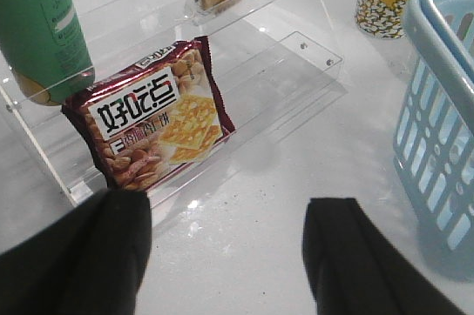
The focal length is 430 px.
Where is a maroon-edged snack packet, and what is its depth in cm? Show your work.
Pixel: (148, 121)
Opposite edges: (91, 151), (216, 86)
Size in pixels = sqrt((216 - 91)^2 + (151 - 86)^2) = 141 px
Actual size: about 13.4 cm
Depth = focal length * actual size / size in pixels = 430 * 13.4 / 141 = 40.9 cm
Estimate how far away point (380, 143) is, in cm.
47.3
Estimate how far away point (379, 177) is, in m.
0.443
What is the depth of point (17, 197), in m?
0.431
